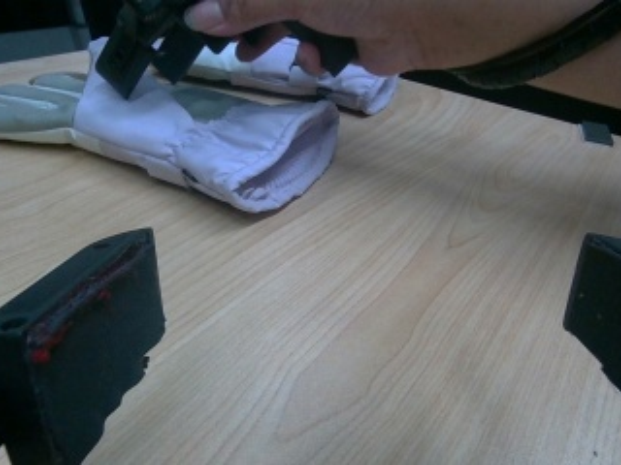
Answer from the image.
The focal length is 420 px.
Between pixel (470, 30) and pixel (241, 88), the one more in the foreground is pixel (470, 30).
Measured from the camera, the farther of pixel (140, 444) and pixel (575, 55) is pixel (575, 55).
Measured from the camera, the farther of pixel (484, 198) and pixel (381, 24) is pixel (484, 198).
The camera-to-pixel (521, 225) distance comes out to twenty-three centimetres.
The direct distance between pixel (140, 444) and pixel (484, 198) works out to twenty-two centimetres.
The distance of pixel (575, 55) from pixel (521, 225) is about nine centimetres.
